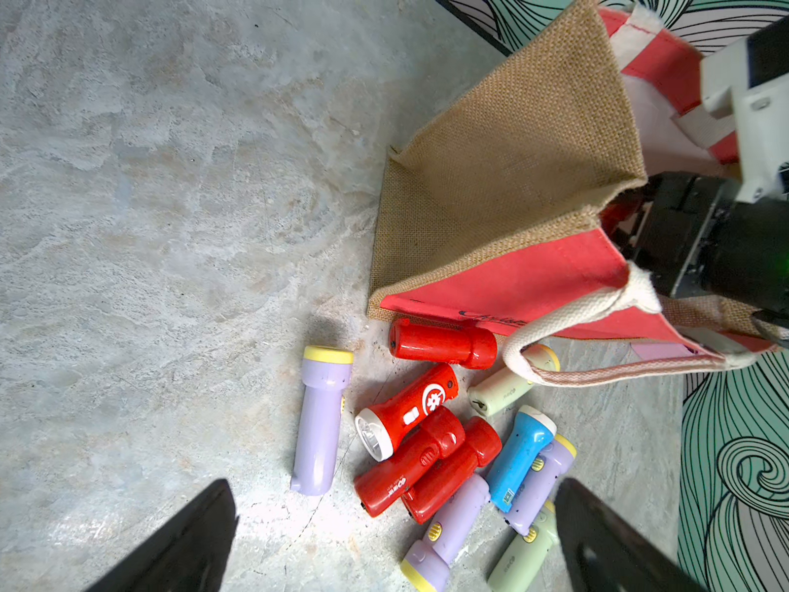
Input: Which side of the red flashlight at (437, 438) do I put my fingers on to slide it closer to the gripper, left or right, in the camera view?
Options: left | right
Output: right
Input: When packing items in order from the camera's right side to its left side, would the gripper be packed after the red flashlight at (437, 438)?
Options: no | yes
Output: yes
